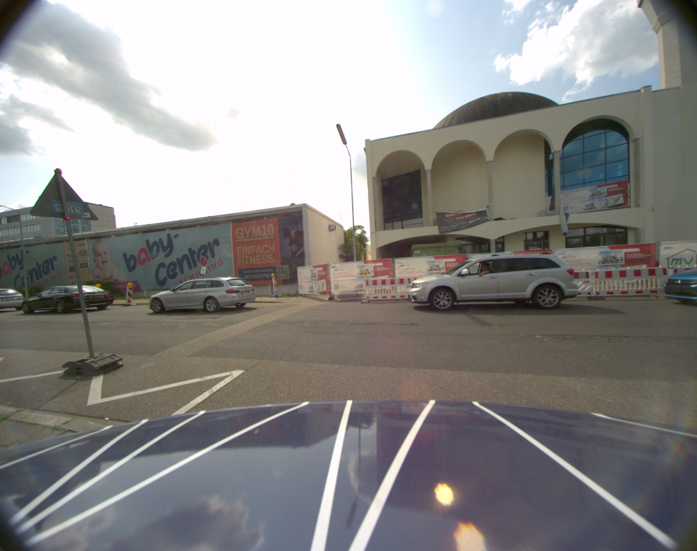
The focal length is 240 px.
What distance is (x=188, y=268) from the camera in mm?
24443

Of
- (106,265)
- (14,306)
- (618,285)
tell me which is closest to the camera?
(618,285)

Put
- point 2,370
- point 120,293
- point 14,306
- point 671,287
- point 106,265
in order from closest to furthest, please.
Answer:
1. point 2,370
2. point 671,287
3. point 14,306
4. point 120,293
5. point 106,265

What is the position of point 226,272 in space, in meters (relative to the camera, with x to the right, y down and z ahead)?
(-11.83, -0.58, 23.43)

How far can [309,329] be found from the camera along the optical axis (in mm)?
6812

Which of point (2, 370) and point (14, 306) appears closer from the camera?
point (2, 370)

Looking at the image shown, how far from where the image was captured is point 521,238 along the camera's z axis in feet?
61.4

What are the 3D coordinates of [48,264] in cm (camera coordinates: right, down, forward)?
(-3637, -164, 2950)

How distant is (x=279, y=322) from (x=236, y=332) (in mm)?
1344

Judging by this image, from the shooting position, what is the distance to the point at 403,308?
31.4 ft

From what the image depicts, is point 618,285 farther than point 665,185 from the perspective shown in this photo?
No

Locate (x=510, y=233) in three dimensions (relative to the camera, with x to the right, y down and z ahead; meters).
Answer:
(11.46, -3.17, 17.46)

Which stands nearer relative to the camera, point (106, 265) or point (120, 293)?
point (120, 293)

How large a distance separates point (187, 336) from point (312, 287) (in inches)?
331

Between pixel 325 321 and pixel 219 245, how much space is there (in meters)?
20.3

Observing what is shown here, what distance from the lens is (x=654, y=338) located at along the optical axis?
4.67m

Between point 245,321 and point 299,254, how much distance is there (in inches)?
539

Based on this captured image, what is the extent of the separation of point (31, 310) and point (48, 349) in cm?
1188

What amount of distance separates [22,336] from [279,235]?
1570cm

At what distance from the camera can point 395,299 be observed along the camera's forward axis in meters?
11.1

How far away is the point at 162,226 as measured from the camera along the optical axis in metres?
24.7

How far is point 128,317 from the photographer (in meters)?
10.9

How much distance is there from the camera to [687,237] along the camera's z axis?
49.5ft
